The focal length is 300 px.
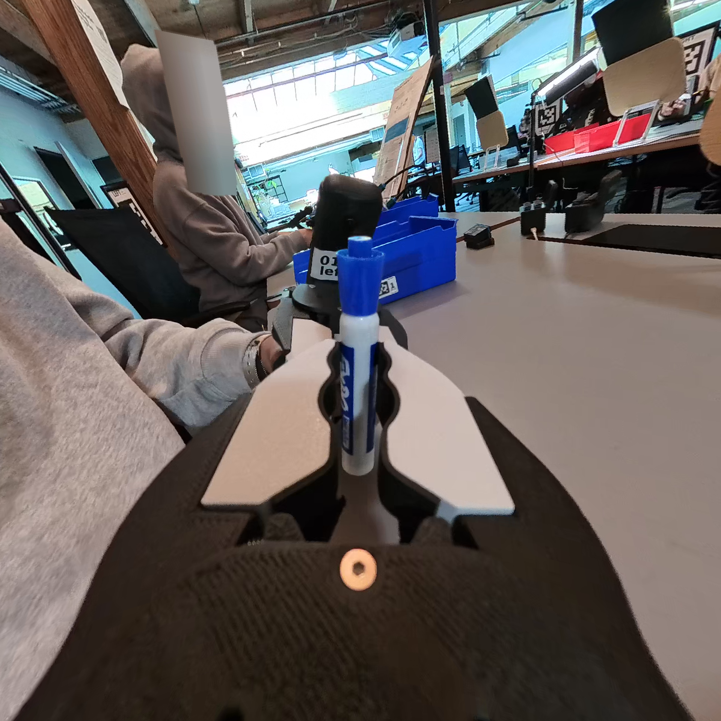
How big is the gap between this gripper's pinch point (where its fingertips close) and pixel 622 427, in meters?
0.208

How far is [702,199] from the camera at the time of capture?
1.329 metres

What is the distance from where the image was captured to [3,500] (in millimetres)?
210

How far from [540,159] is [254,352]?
264.8 centimetres

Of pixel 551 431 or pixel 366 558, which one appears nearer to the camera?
pixel 366 558

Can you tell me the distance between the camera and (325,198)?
20.5 centimetres

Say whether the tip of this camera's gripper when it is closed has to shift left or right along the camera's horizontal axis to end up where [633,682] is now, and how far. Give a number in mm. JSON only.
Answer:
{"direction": "right", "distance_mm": 39}

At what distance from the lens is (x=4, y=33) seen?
3.291 meters

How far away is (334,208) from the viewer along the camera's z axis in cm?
20.9

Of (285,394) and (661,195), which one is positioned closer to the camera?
(285,394)

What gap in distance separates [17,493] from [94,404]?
0.088 meters

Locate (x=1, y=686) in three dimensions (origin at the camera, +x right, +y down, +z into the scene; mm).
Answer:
(-189, 172, 159)

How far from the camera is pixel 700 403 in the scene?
0.708ft

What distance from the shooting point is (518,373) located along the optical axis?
0.295m

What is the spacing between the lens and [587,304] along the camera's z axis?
36.7 cm

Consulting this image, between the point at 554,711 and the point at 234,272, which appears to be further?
the point at 234,272

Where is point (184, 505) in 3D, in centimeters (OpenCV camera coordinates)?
(-3.7, 3.0, 6.3)

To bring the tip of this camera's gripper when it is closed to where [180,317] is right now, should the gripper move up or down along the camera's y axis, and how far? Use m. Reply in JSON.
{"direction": "up", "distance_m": 0.147}

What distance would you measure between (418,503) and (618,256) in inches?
22.45

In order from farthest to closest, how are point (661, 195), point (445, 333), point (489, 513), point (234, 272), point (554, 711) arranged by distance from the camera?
1. point (661, 195)
2. point (234, 272)
3. point (445, 333)
4. point (489, 513)
5. point (554, 711)

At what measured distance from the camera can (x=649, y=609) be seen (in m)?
0.137

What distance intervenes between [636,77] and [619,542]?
2180 mm

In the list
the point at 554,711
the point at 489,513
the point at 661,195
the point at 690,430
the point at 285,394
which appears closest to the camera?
the point at 554,711

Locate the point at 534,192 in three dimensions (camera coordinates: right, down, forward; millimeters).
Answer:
(1221, -1174, 2118)

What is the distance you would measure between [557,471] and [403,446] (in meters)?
0.181

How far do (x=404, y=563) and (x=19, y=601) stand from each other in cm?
27.5

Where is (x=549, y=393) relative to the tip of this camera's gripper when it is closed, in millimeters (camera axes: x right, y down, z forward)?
(165, 36, 117)
